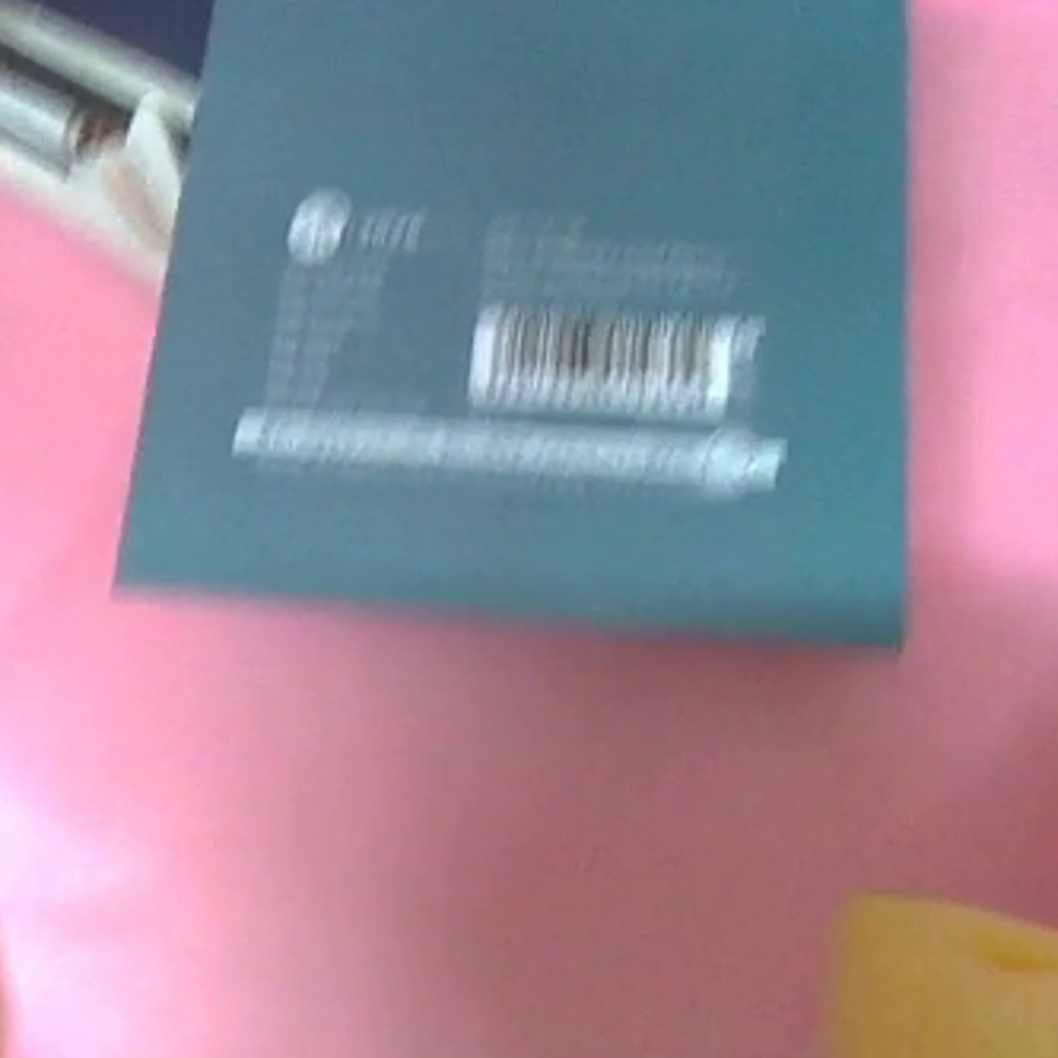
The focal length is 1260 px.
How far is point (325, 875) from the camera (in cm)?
15.5
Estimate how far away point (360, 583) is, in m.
0.15
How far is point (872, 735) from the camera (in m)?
0.15
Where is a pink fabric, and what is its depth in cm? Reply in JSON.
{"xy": [408, 932], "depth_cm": 14.9}
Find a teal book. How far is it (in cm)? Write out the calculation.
Position in the image: (535, 312)
Endpoints: (188, 180), (903, 186)
Apparent span = sqrt((903 - 188)^2 + (186 - 180)^2) = 715 px
Real span ≈ 9.0 cm
Depth = focal length * real span / apparent span = 1260 * 9.0 / 715 = 15.9 cm
